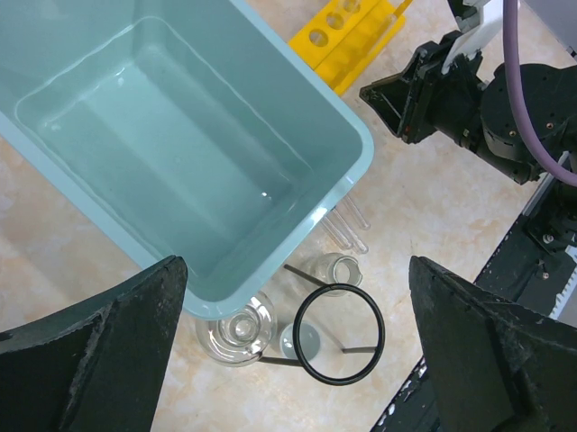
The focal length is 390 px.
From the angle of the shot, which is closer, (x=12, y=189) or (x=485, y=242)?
(x=12, y=189)

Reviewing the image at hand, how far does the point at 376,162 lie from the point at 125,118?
30.5cm

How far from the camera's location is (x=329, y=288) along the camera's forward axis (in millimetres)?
325

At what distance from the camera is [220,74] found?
1.374 feet

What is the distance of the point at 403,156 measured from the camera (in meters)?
0.519

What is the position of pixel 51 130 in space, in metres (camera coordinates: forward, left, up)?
(0.403, 0.244, 0.088)

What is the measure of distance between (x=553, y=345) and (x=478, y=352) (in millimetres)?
27

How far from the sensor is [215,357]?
1.219 ft

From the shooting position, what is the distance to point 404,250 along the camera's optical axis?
19.39 inches

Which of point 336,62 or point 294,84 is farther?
point 336,62

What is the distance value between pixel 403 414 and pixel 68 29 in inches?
20.77

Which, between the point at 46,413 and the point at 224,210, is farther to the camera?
the point at 224,210

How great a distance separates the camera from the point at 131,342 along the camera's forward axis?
10.1 cm

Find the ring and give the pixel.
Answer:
(338, 333)

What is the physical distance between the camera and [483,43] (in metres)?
0.339

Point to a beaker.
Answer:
(236,328)

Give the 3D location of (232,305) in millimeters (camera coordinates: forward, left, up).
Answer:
(280, 40, -64)

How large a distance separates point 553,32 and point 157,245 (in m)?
0.749

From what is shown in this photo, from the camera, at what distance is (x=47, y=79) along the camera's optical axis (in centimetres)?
37.1
